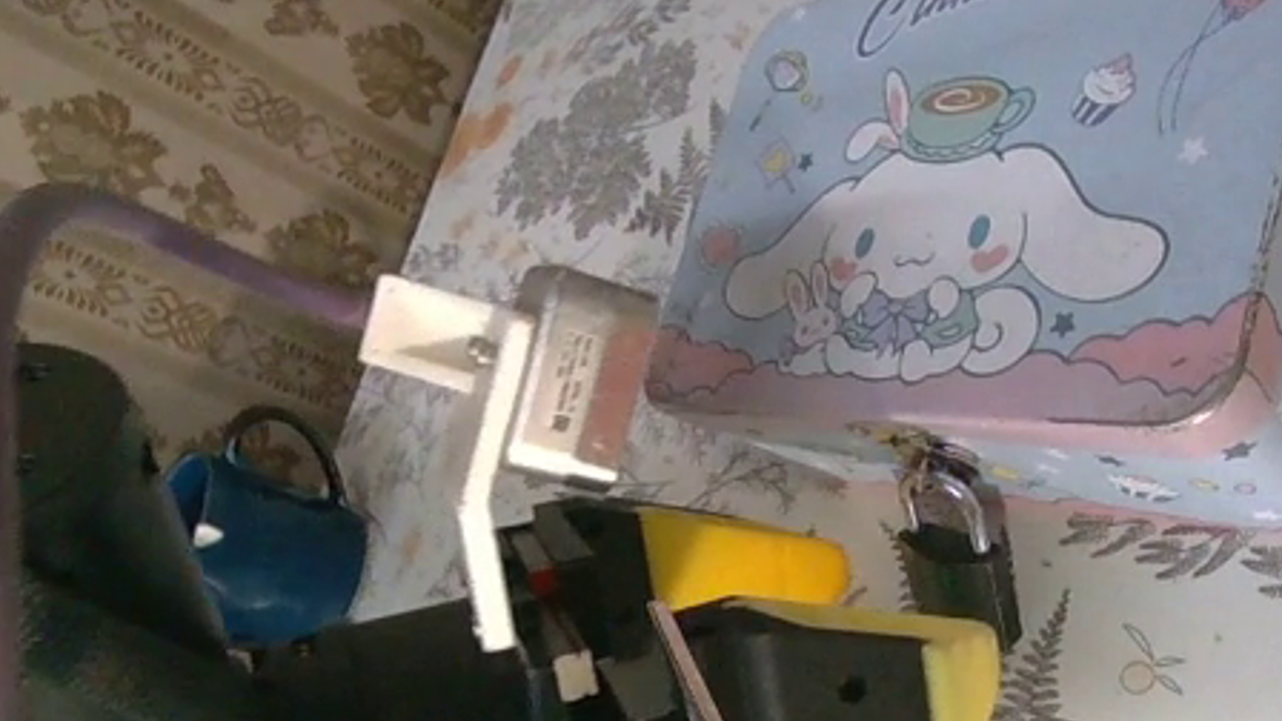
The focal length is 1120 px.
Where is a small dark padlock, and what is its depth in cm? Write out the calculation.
Pixel: (957, 547)
Endpoints: (905, 558), (1009, 542)
Span in pixels = √((1009 - 905)² + (558 - 542)²) = 105 px
True span ≈ 2.8 cm
Distance = focal length · true span / span in pixels = 1120 · 2.8 / 105 = 29.9 cm
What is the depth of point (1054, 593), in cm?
29.1
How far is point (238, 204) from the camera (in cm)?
67.6
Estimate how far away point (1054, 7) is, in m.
0.257
